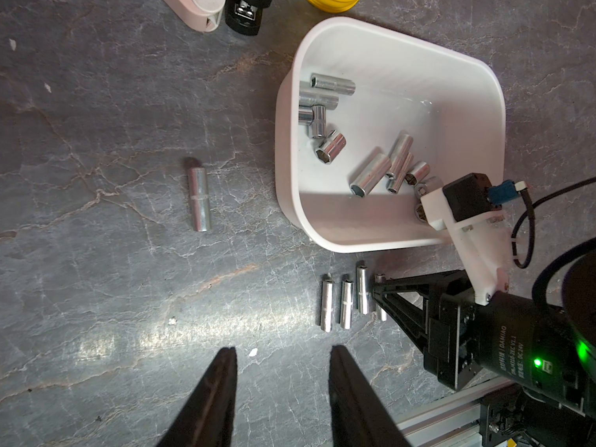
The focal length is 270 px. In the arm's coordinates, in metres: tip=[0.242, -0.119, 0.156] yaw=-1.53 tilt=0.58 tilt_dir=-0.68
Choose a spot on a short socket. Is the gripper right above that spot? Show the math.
Short socket: pixel (333, 144)
Going straight down, the gripper lands at: (214, 265)
Error right in the image ≈ 0.109 m
Error up in the image ≈ 0.101 m
Image right, in the arm's axes = (cos(yaw), sin(yaw)) = (cos(-1.53), sin(-1.53)) = (0.041, -0.999)
Image up, in the arm's axes = (-sin(yaw), cos(yaw)) = (0.999, 0.041)
Move = error right * image right + error up * image up = 0.109 * (0.041, -0.999) + 0.101 * (0.999, 0.041) = (0.105, -0.105) m
Goal = tip + move = (0.242, -0.119) + (0.105, -0.105) = (0.347, -0.224) m
Distance to move = sqrt(0.105^2 + (-0.105)^2) = 0.148 m
Lined up (within 0.02 m)? 0.148 >= 0.02, so no
